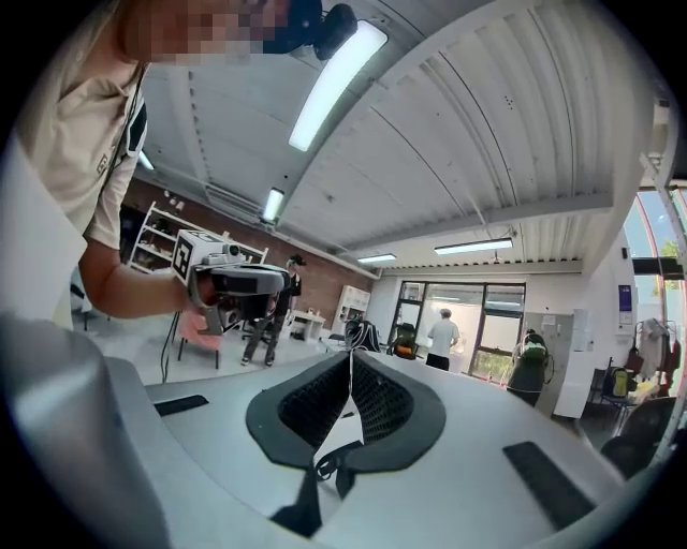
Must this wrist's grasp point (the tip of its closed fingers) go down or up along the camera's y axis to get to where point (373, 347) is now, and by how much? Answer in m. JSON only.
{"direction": "down", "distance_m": 0.789}

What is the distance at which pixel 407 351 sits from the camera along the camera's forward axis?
3718mm

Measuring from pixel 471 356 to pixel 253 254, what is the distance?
5578 mm

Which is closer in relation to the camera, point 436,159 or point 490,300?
point 436,159

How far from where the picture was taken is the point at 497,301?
9.404 ft

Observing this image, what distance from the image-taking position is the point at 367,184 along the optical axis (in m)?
2.06

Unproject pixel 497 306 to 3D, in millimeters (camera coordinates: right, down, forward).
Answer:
(3242, 707, 2840)

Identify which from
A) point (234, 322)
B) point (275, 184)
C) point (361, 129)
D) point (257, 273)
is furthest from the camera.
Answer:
point (275, 184)

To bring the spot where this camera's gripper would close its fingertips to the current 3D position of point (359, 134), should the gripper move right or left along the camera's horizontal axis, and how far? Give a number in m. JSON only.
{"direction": "right", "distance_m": 0.088}

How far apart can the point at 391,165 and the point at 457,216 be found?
1.25 meters

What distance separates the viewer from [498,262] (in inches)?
107.79

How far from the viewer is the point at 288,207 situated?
282.1 cm

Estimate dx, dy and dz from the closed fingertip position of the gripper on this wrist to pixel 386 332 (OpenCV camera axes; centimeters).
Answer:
(110.8, 174.5, 463.8)

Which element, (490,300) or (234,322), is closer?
(234,322)

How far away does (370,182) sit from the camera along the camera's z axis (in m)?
2.00

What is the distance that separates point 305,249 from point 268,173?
2.50 m

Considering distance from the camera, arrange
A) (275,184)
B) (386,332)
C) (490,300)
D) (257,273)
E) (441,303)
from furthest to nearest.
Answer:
1. (386,332)
2. (441,303)
3. (490,300)
4. (275,184)
5. (257,273)

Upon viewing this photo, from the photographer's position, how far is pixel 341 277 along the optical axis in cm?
526.1

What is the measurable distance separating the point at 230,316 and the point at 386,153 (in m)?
1.96

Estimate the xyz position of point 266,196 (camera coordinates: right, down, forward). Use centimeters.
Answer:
(-171.9, -158.7, 291.8)

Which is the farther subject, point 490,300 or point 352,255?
point 352,255

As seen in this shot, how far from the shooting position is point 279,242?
4320 mm

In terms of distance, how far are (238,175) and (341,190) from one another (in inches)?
76.91

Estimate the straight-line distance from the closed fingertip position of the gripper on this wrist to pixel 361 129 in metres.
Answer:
1.89

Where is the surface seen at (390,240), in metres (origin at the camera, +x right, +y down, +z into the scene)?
(0.774, -0.662, 3.116)

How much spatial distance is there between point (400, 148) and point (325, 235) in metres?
3.12

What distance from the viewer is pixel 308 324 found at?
4427mm
